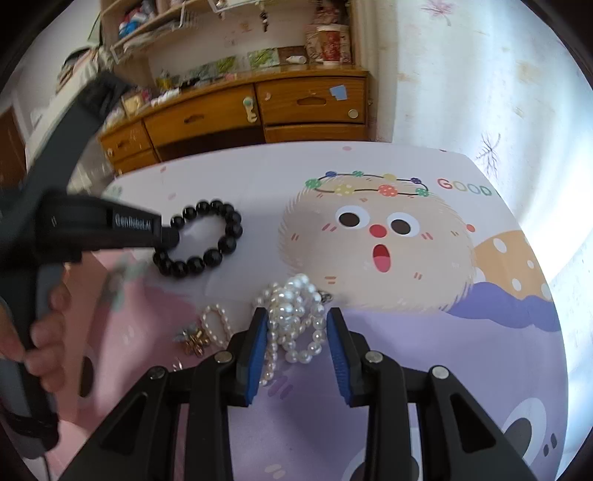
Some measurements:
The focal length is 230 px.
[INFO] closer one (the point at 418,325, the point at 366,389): The point at 366,389
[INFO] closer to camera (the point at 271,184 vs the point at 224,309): The point at 224,309
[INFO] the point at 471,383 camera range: 9.4 centimeters
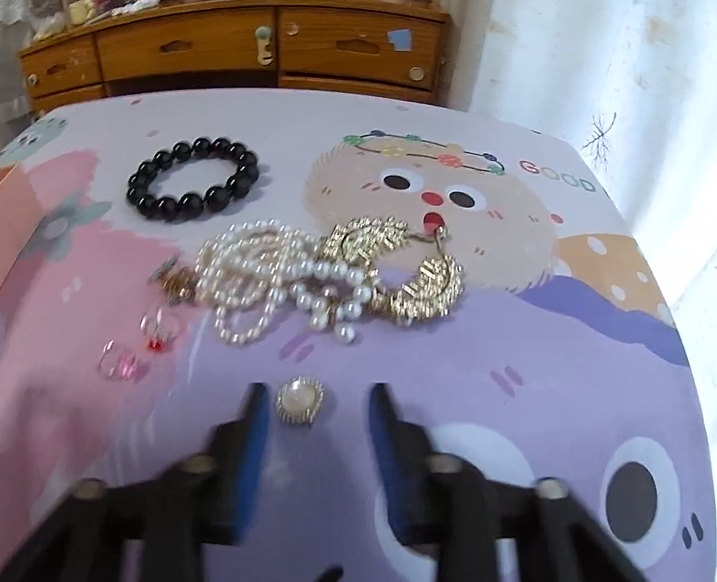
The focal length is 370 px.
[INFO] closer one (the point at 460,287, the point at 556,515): The point at 556,515
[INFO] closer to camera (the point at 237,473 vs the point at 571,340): The point at 237,473
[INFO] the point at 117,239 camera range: 18.4 centimeters
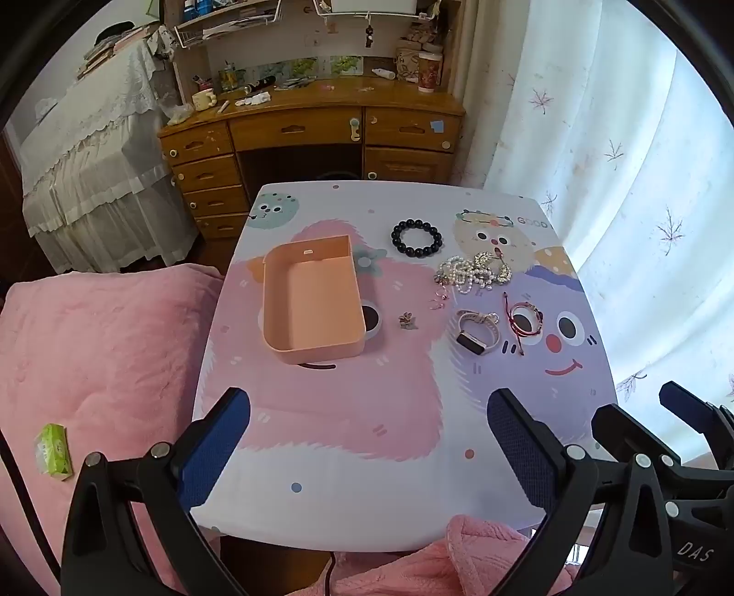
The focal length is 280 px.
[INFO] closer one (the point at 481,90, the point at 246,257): The point at 246,257
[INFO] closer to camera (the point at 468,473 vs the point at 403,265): The point at 468,473
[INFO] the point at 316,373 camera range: 36.0 centimeters
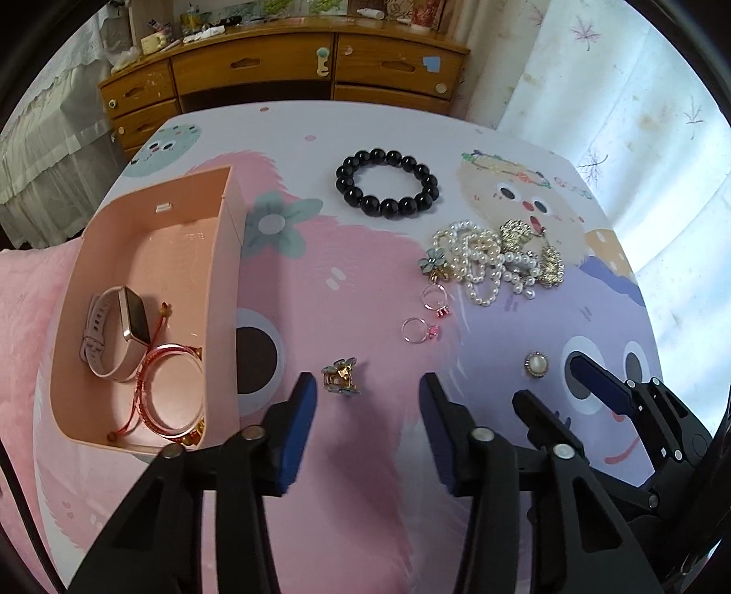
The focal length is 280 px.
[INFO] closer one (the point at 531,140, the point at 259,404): The point at 259,404
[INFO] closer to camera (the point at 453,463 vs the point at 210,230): The point at 453,463
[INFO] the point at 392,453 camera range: 14.3 centimeters
